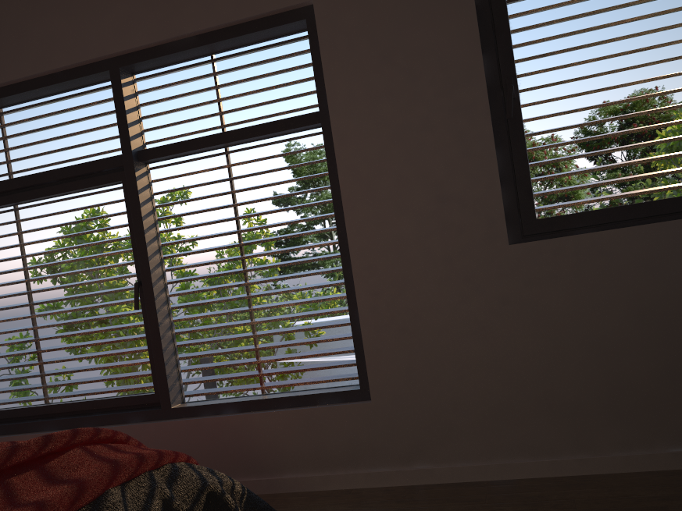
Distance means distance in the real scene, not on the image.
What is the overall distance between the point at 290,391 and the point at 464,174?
1417 mm

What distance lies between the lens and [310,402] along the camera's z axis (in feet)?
11.2

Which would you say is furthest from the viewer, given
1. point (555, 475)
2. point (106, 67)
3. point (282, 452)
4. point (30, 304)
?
point (30, 304)

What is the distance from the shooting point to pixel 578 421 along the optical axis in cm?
306

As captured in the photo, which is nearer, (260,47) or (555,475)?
(555,475)

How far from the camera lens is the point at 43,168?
3951mm

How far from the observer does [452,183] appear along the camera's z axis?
3.20 meters

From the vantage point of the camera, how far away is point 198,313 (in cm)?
371

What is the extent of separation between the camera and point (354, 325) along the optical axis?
133 inches

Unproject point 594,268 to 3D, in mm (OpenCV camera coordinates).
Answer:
(1107, 60, 3042)

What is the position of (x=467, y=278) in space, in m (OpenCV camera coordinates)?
(0.58, 0.10, 3.18)

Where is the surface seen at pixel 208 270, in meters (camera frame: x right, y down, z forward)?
(-0.71, 0.08, 3.70)

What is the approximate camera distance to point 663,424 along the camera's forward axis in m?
2.97

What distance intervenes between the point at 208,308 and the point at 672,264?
2251mm

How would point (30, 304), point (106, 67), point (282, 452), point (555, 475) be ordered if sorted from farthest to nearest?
point (30, 304) → point (106, 67) → point (282, 452) → point (555, 475)

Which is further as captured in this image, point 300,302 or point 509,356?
point 300,302

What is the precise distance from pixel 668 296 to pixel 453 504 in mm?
1273

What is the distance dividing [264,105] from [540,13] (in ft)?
4.56

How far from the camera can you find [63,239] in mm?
3923

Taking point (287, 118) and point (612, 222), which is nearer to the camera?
point (612, 222)

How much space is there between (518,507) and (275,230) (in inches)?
70.0

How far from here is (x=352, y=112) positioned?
131 inches

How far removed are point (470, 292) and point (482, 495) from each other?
35.5 inches
